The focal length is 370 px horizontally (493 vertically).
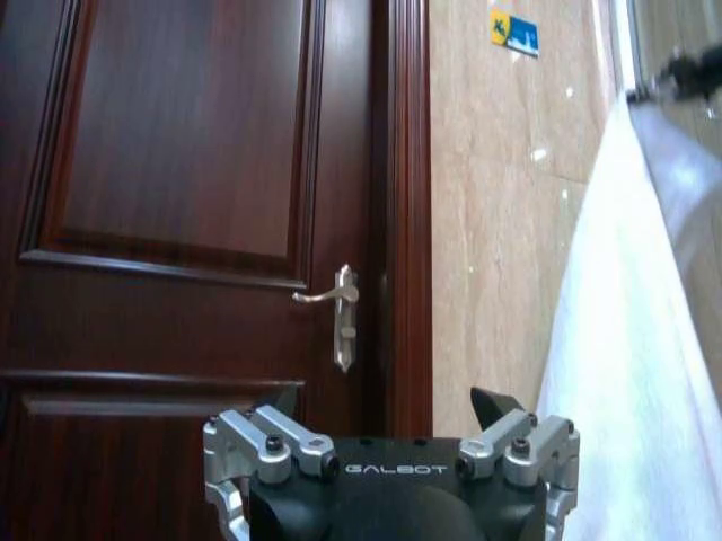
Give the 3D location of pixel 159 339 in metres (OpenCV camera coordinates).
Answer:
(-0.338, 0.081, 0.594)

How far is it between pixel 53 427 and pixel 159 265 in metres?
0.226

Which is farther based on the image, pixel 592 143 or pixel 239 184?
pixel 592 143

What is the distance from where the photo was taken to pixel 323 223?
70.6cm

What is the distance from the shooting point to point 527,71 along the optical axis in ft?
2.616

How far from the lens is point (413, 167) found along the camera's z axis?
0.653m

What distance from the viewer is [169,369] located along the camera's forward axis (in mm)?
591

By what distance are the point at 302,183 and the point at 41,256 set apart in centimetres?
42.1

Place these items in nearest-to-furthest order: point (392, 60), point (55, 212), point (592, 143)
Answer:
point (55, 212) → point (392, 60) → point (592, 143)

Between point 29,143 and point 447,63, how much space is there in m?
0.733

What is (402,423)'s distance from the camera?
1.874 ft

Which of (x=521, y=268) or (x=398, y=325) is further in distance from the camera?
(x=521, y=268)

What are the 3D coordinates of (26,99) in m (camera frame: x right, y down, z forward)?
(-0.550, -0.209, 0.589)

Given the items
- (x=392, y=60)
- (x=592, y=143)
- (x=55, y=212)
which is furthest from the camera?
(x=592, y=143)

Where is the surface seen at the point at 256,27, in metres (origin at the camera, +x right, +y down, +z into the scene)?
(-0.222, -0.367, 0.731)

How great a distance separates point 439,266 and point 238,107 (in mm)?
437

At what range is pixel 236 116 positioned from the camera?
69.1 cm

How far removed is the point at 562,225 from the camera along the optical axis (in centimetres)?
75.6

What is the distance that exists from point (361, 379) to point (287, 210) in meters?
0.274

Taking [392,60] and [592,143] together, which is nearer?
[392,60]

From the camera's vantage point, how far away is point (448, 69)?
737mm

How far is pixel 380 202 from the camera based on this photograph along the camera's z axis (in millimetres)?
696

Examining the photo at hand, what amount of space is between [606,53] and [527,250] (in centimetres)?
47.6
